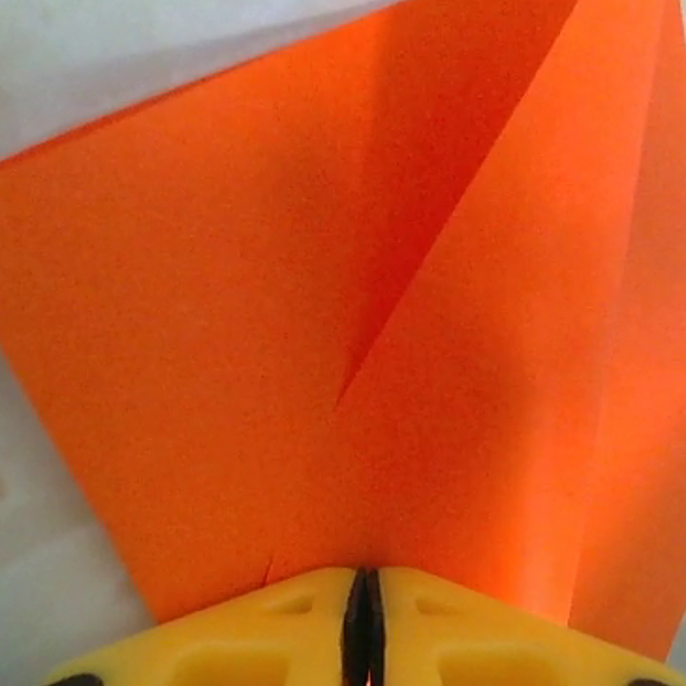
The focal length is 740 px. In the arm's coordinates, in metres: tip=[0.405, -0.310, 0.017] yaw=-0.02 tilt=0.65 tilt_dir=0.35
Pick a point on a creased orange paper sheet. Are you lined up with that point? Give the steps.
Creased orange paper sheet: pixel (363, 297)
Spot straight below the gripper: (359, 597)
Error right in the picture ≈ -0.003 m
Error up in the picture ≈ 0.040 m
Picture right, in the arm's axes = (cos(yaw), sin(yaw)) = (cos(-0.02), sin(-0.02)) = (1.000, -0.020)
Picture up, in the arm's axes = (-sin(yaw), cos(yaw)) = (0.020, 1.000)
Move = error right × picture right + error up × picture up = -0.003 × (1.000, -0.020) + 0.040 × (0.020, 1.000) = (-0.002, 0.040) m
Goal = tip + move = (0.405, -0.310) + (-0.002, 0.040) = (0.403, -0.270) m
Length of the move = √((-0.002)² + 0.040²) = 0.040 m
Lined up (within 0.02 m)? 0.040 ≥ 0.02, so no
